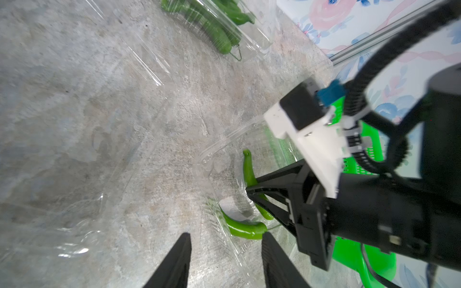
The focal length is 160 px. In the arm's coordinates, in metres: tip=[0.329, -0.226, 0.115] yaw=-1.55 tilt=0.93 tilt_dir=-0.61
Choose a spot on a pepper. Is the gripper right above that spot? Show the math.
Pepper: at (248, 174)
Spot straight below the gripper: (168, 216)
Error right in the picture ~ 0.104 m
Error up in the picture ~ 0.044 m
Picture right, in the arm's axes = (cos(yaw), sin(yaw)) = (cos(-1.55), sin(-1.55)) = (0.021, -1.000)
Picture up, in the arm's axes = (-sin(yaw), cos(yaw)) = (1.000, 0.021)
Move = error right * picture right + error up * picture up = 0.104 * (0.021, -1.000) + 0.044 * (1.000, 0.021) = (0.046, -0.103) m
Goal = tip + move = (0.329, -0.226) + (0.046, -0.103) = (0.375, -0.329) m
Distance to move = sqrt(0.046**2 + (-0.103)**2) = 0.113 m
Lined up (within 0.02 m)? 0.113 >= 0.02, so no
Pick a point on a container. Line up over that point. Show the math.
Container: at (234, 24)
Spot straight below the gripper: (168, 216)
Error right in the picture ~ 0.044 m
Error up in the picture ~ 0.214 m
Picture right, in the arm's axes = (cos(yaw), sin(yaw)) = (cos(-1.55), sin(-1.55)) = (0.021, -1.000)
Picture up, in the arm's axes = (-sin(yaw), cos(yaw)) = (1.000, 0.021)
Move = error right * picture right + error up * picture up = 0.044 * (0.021, -1.000) + 0.214 * (1.000, 0.021) = (0.215, -0.040) m
Goal = tip + move = (0.329, -0.226) + (0.215, -0.040) = (0.544, -0.266) m
Distance to move = sqrt(0.215**2 + (-0.040)**2) = 0.219 m
Lined up to begin with (within 0.02 m)? 0.219 >= 0.02, so no
